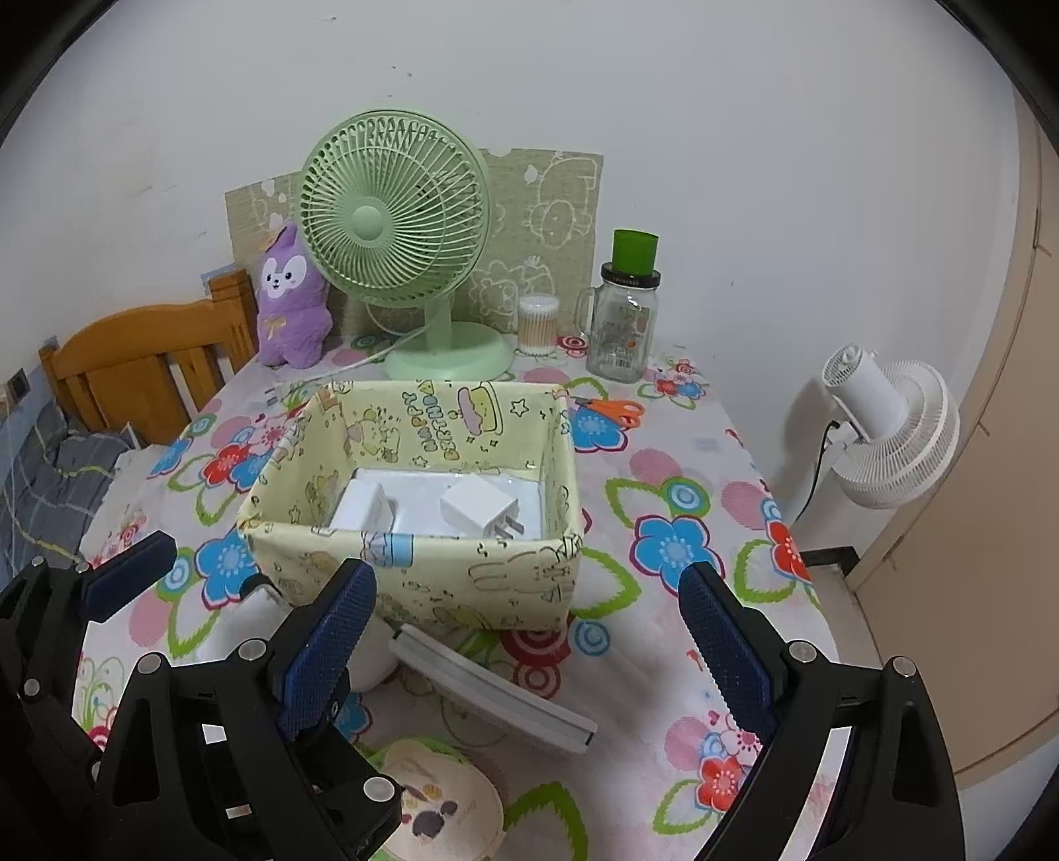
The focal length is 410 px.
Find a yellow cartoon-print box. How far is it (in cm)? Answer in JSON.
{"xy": [424, 570], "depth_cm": 19.8}
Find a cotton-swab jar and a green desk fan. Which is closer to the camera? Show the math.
Cotton-swab jar: at (538, 325), depth ≈ 52.7 cm
Green desk fan: at (398, 239), depth ≈ 32.7 cm
Depths: 32.7 < 52.7
Closer to the camera: green desk fan
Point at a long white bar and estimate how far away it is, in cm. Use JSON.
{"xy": [490, 689], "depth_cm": 18.6}
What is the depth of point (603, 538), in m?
0.318
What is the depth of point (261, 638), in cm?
20.3
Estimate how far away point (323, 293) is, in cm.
50.4
